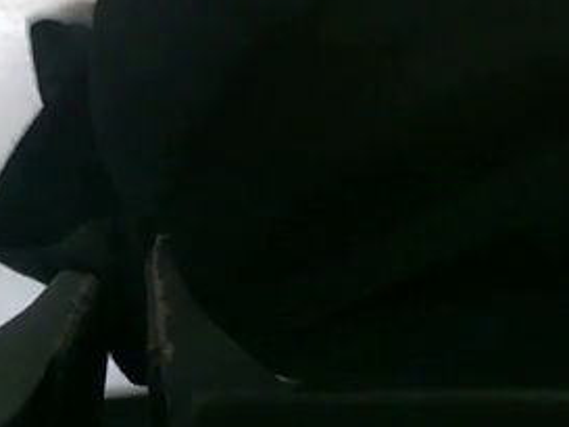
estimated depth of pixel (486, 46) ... 0.249 m
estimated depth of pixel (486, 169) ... 0.250 m
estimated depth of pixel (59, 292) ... 0.111 m
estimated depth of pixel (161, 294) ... 0.113 m
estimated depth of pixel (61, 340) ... 0.095 m
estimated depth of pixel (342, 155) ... 0.245 m
